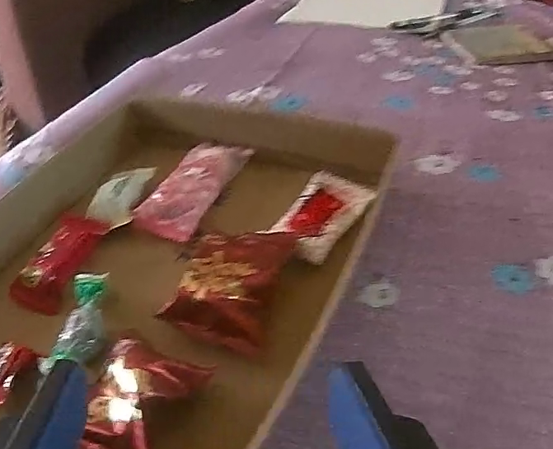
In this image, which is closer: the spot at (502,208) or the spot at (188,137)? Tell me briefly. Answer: The spot at (502,208) is in front.
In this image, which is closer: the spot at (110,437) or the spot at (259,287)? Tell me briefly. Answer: The spot at (110,437) is in front.
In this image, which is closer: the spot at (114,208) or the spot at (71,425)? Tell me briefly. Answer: The spot at (71,425) is in front.
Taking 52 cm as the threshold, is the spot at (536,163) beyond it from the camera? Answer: no
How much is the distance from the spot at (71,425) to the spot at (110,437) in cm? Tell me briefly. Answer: Roughly 8.0 cm in a straight line.
